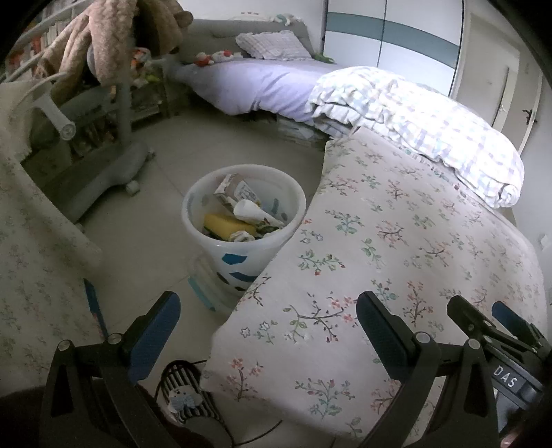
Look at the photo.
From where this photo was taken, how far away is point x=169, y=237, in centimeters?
60.4 centimeters

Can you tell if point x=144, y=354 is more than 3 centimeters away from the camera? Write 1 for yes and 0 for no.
1

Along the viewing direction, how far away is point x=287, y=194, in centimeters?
34.5 centimeters

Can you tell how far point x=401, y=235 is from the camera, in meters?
0.257 meters

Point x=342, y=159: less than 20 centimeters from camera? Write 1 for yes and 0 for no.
0

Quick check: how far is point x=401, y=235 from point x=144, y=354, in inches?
12.1 inches

